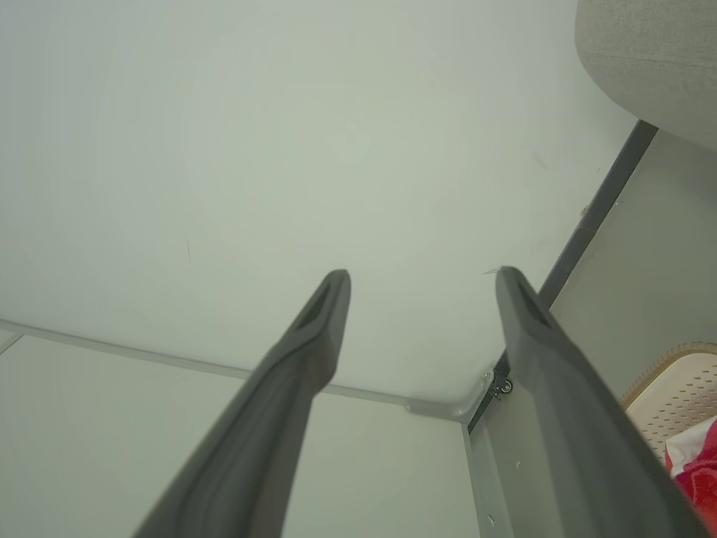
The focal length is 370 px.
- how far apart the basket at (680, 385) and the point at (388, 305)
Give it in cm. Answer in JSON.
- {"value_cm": 61.6}
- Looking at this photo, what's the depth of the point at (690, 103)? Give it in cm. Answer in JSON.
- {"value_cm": 24.0}
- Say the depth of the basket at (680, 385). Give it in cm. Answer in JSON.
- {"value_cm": 38.1}
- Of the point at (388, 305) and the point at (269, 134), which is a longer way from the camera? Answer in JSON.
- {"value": "point at (388, 305)"}
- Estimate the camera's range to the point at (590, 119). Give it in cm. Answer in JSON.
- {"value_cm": 64.6}
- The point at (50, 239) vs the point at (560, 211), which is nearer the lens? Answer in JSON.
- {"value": "point at (560, 211)"}
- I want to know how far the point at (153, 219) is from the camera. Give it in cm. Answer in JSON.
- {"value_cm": 83.8}
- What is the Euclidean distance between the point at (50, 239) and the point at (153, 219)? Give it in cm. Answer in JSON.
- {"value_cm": 26.3}
